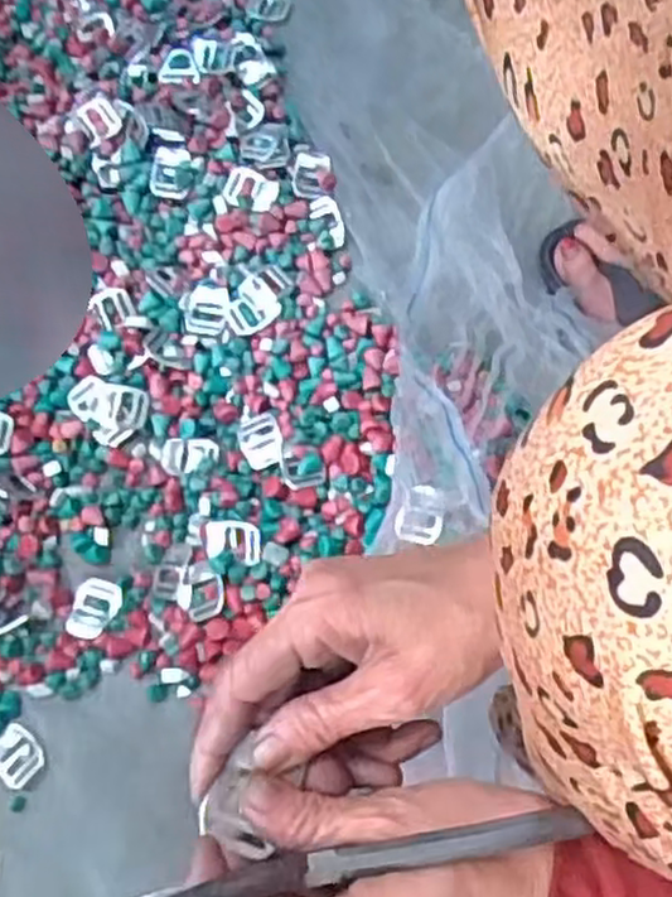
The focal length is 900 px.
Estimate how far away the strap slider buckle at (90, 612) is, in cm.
60.6
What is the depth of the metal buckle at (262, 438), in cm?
63.5
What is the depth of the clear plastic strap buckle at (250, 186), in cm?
69.2
